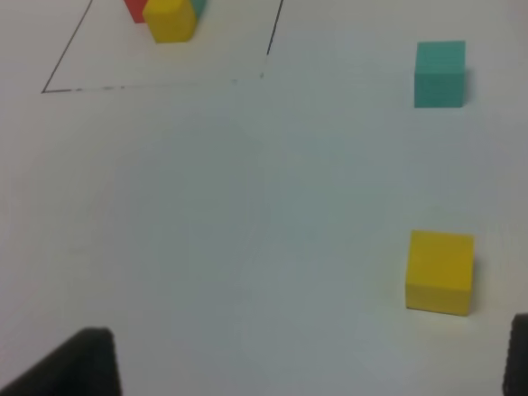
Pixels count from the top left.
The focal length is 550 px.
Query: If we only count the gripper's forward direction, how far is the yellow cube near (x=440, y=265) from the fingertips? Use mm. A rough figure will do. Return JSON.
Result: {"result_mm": 211}
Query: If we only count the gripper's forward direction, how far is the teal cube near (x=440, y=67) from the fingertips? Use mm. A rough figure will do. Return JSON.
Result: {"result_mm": 361}
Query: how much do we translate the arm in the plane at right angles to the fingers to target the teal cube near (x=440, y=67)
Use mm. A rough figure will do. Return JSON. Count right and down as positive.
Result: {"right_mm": 133, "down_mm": -7}
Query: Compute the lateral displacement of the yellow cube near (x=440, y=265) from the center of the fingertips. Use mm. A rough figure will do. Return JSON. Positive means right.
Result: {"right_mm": 102}
